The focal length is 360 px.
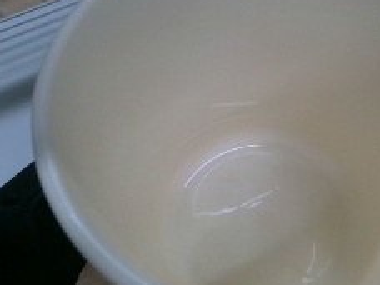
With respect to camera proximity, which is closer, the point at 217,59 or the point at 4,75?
the point at 217,59

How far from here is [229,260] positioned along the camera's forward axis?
0.12 m

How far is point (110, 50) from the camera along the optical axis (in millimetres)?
88

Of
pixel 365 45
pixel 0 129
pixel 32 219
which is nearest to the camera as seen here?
pixel 32 219

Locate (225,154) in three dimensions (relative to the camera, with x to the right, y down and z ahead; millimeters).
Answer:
(14, 4, 142)

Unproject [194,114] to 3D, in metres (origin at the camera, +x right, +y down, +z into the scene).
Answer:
(0.002, -0.010, 0.125)

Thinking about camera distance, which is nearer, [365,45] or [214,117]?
[365,45]

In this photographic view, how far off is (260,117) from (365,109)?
4.0 centimetres

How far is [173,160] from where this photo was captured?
129mm

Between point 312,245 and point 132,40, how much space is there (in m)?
0.09

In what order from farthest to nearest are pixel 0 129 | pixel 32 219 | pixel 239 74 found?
1. pixel 0 129
2. pixel 239 74
3. pixel 32 219

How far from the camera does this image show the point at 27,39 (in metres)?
0.21

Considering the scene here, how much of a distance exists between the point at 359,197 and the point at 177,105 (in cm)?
6.6

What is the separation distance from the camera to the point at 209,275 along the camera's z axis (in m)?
0.12

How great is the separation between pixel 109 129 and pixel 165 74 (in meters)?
0.02

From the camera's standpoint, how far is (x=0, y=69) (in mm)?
203

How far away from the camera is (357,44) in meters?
0.10

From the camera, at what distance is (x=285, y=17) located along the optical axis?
0.333 ft

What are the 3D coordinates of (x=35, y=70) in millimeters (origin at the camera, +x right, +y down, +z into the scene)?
(-80, -38, 200)

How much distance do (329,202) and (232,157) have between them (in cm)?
4.0

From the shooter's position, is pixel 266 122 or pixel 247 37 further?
pixel 266 122

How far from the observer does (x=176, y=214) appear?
0.422 ft

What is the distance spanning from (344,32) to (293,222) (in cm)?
6.5
